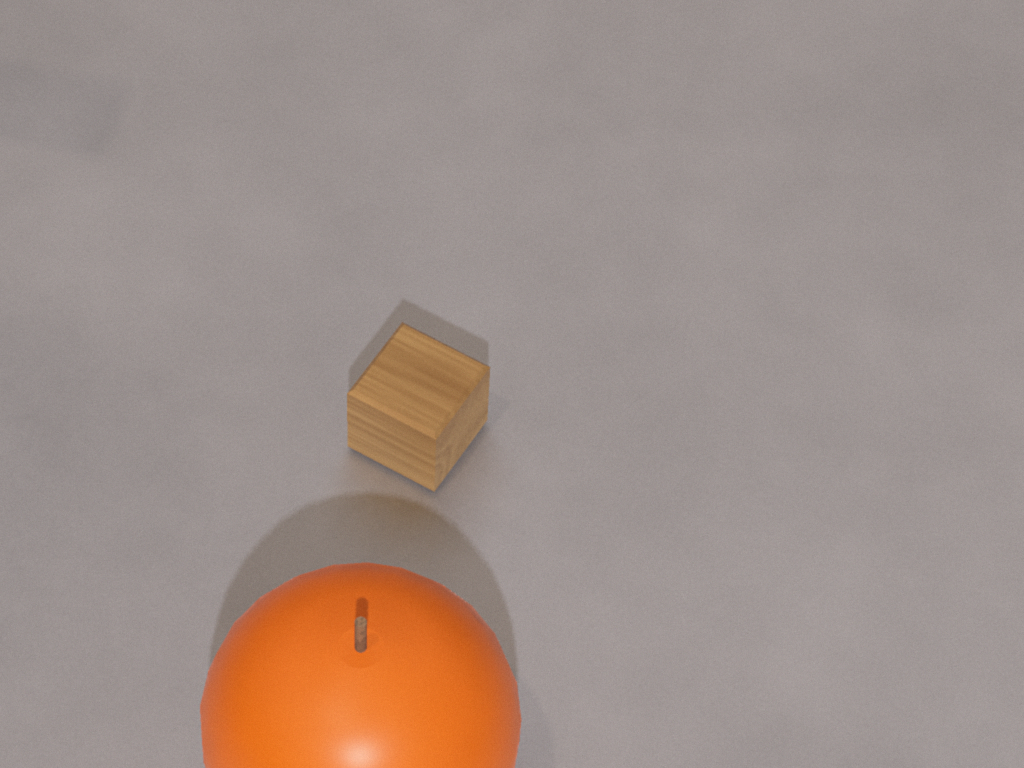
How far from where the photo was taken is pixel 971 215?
2.770ft

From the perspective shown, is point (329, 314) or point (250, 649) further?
point (329, 314)

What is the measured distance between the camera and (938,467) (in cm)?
80.1

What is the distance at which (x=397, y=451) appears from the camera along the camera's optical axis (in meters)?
0.79

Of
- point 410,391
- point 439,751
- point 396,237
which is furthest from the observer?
point 396,237

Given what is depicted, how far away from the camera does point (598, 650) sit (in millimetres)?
769

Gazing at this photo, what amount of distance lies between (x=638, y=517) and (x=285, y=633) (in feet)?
0.39

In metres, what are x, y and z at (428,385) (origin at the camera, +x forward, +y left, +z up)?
(0.780, 0.019, 0.000)

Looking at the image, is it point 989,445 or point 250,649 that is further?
point 989,445

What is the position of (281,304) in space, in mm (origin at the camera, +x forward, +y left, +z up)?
(821, 56, 19)

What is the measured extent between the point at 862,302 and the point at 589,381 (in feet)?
0.23

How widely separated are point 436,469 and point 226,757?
0.11 meters

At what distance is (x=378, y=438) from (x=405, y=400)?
0.01 meters

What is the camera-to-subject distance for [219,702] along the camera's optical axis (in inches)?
27.71

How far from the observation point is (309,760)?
27.13 inches

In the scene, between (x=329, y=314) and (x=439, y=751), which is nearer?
(x=439, y=751)

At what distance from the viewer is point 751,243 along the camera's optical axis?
2.746ft

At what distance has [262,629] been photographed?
27.70 inches

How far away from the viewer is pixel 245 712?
69.7cm

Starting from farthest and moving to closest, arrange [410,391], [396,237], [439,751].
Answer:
[396,237], [410,391], [439,751]

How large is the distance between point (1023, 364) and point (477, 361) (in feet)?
0.44

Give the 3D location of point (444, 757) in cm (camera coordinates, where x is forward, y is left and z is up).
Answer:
(69.3, 1.4, -7.6)

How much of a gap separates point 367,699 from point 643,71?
0.24m
